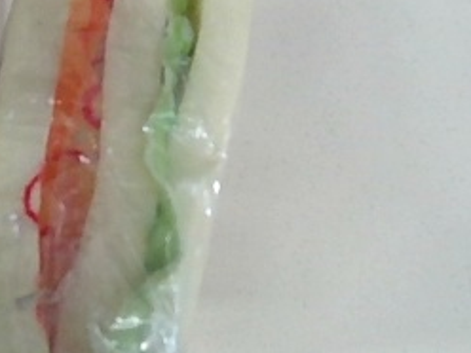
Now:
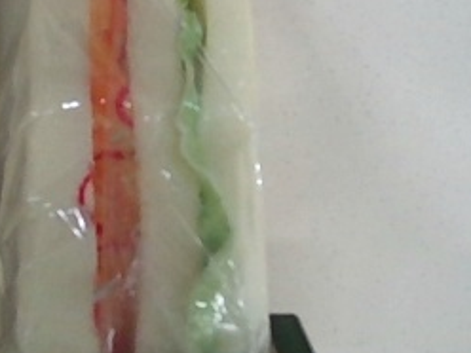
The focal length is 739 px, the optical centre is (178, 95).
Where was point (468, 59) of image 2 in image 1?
[408, 91]
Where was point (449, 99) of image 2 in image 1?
[393, 122]
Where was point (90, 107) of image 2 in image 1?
moved
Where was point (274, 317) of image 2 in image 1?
on the gripper
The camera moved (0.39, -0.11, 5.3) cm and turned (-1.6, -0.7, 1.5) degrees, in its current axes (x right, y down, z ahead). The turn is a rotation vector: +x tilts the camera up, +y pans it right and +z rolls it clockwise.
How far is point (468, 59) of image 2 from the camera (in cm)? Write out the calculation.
Same point in image 1: (408, 91)
Lens distortion: small
Without the rotation = (408, 91) rotated by (1.6, 0.7, -1.5) degrees = (418, 64)
Shift in x = 418 − 468 = -50 px
Pixels from centre = 418 − 178 = 240 px
Depth = (focal length × move right − pixels from centre × move ahead) / shift = (739 × 0.39 − 240 × 5.3) / (-50) = (288.21 − 1272) / (-50) = -983.79 / (-50) = 19.7 cm
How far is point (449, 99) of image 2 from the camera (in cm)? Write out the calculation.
Same point in image 1: (393, 122)
Lens distortion: small
Without the rotation = (393, 122) rotated by (1.6, 0.7, -1.5) degrees = (403, 96)
Shift in x = 403 − 449 = -46 px
Pixels from centre = 403 − 178 = 225 px
Depth = (focal length × move right − pixels from centre × move ahead) / shift = (739 × 0.39 − 225 × 5.3) / (-46) = (288.21 − 1192.5) / (-46) = -904.29 / (-46) = 19.7 cm
